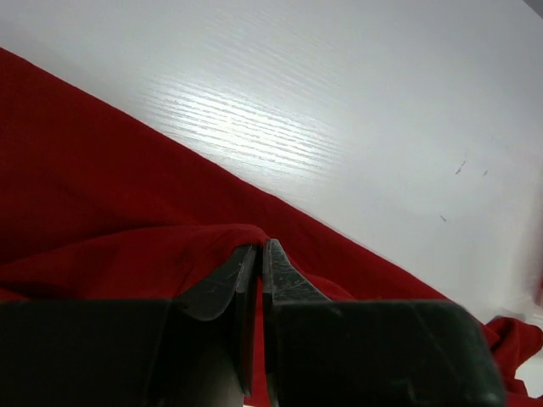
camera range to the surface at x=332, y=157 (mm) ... 261
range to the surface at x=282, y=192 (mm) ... 246
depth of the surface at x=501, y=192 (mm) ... 372
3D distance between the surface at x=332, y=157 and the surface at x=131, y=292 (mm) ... 171
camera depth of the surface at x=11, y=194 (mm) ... 166
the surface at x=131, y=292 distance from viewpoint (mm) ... 181
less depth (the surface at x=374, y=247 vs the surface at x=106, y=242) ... surface at x=106, y=242
